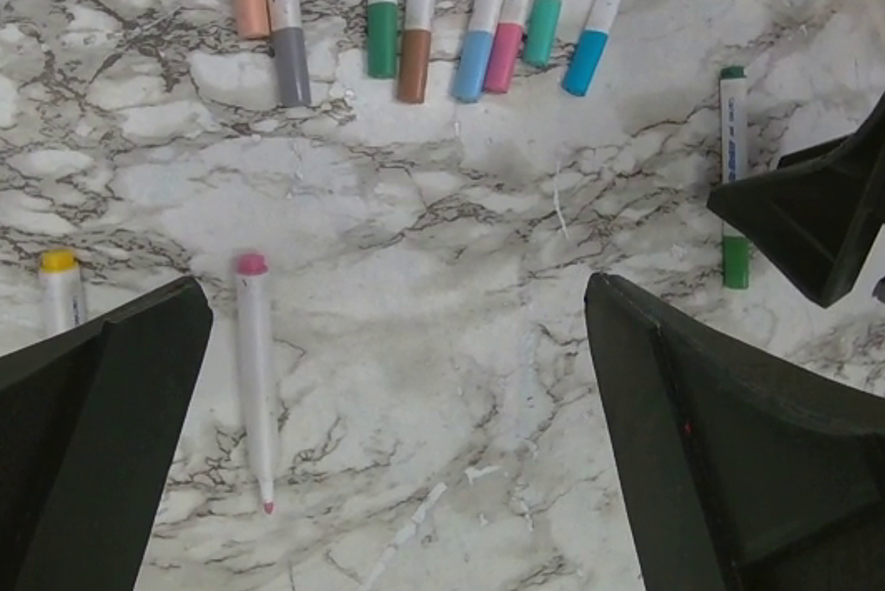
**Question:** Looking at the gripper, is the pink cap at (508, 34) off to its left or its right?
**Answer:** Right

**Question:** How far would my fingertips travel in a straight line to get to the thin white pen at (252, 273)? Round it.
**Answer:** Around 13 centimetres

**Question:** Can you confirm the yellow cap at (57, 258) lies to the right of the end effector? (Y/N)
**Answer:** N

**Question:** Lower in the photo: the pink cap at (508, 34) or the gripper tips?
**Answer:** The gripper tips

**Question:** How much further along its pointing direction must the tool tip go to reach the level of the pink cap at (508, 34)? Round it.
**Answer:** Around 17 centimetres

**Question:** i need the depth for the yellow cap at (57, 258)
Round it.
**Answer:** Around 24 centimetres

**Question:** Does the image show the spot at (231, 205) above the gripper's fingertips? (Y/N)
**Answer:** Y

